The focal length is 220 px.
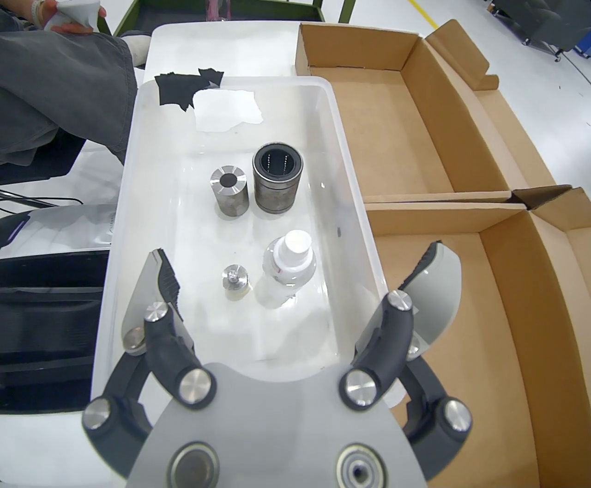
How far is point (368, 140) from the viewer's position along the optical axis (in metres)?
0.33

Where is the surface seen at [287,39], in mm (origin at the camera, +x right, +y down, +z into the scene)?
(-3, -383, 416)

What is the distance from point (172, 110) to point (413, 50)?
41.8 cm

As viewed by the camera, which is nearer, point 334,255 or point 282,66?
point 334,255

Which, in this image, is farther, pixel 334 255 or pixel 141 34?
pixel 141 34

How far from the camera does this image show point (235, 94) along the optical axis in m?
0.23

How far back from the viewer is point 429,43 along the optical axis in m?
0.35

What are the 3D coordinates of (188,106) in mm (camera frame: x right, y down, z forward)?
(-110, -140, 235)

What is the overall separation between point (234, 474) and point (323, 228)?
0.24 meters

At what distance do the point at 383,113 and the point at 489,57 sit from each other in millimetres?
2587

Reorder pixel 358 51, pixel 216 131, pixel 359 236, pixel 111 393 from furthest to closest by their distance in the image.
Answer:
pixel 358 51
pixel 216 131
pixel 359 236
pixel 111 393

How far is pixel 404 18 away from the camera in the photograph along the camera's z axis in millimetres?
1816

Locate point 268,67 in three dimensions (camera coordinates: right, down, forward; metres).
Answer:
(-0.038, -0.295, 0.381)

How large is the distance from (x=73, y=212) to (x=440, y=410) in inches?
27.99

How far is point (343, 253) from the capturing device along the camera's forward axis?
8.41 inches

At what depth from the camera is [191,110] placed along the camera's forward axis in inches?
9.50

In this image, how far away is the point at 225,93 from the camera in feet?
0.76

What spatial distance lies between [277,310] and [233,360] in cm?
6.5

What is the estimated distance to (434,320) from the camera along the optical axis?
0.268 feet

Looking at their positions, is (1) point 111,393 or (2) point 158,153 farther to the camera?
(2) point 158,153

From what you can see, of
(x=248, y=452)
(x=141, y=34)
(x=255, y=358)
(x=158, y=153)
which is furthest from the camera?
(x=141, y=34)

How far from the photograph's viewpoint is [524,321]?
0.23 meters

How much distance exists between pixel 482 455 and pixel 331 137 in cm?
36.7
